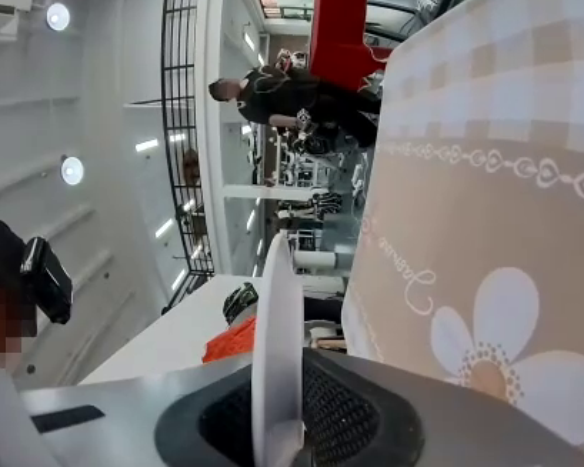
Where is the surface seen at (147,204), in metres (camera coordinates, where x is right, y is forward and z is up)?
(-4.613, 6.207, 0.946)

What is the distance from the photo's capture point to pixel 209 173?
440.0 cm

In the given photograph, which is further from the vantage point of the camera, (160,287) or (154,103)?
(160,287)

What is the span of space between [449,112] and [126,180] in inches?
259.54

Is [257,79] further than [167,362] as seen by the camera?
No

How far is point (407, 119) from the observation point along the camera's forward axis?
0.877 feet

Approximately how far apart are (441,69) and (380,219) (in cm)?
24.3

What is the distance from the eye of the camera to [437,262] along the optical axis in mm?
205

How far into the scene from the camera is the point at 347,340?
1.579 feet

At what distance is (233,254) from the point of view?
582.0 cm

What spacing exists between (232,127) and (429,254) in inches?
211.43

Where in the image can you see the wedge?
[232,342]

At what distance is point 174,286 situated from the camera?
7.789 metres

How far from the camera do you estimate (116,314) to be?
543.3 cm

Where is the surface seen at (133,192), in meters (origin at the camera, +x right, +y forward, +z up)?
(-4.219, 5.017, 1.135)

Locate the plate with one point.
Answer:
(273, 313)

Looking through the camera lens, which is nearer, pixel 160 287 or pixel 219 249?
pixel 219 249

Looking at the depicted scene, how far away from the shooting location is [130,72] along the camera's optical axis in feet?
12.010

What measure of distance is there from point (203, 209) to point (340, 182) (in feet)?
11.274
